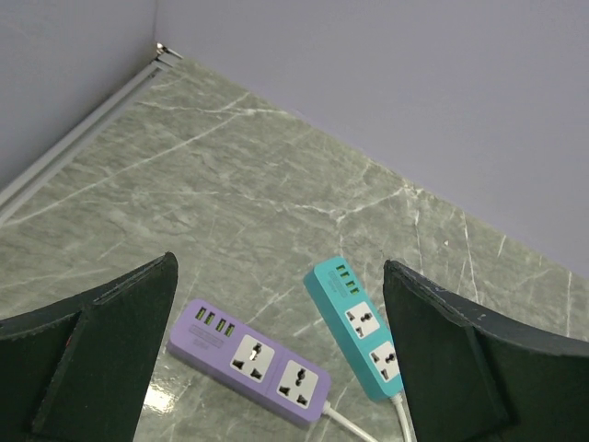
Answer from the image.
Operator: Were the purple power strip at pixel 209,340 swapped with the teal power strip at pixel 356,326, would the purple power strip at pixel 209,340 move toward the left side of the frame?
Robot: No.
Operator: Scanning the gripper left-to-right across the camera view, does it line up with the purple power strip at pixel 209,340 after or before crossing where it is now?
Robot: Before.
